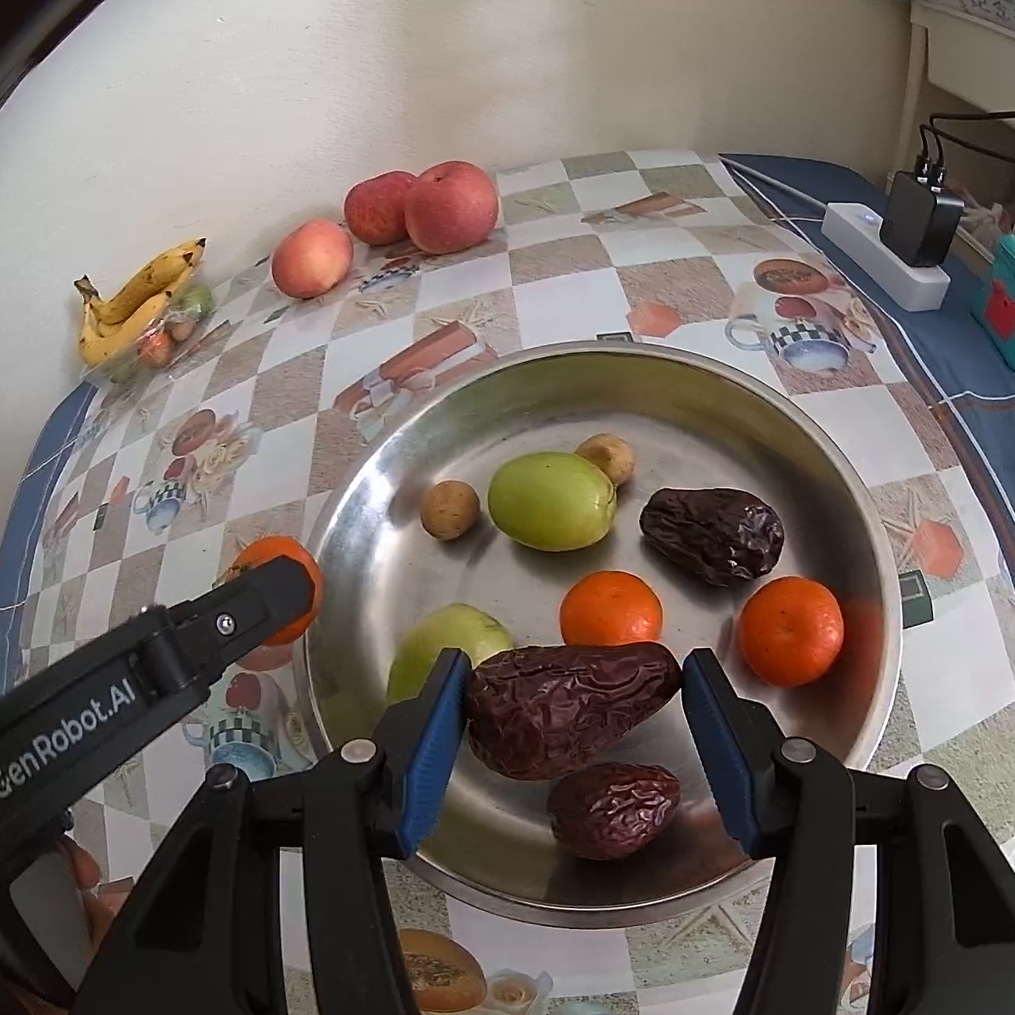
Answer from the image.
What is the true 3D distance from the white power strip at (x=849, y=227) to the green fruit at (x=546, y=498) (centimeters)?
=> Roughly 33.5 cm.
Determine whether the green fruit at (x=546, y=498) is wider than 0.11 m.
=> No
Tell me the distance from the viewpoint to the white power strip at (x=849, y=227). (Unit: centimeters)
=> The depth is 27.0 cm.
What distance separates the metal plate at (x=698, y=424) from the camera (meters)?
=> Roughly 0.212 m from the viewpoint.
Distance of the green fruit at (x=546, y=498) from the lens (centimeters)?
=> Roughly 17.7 cm from the viewpoint.
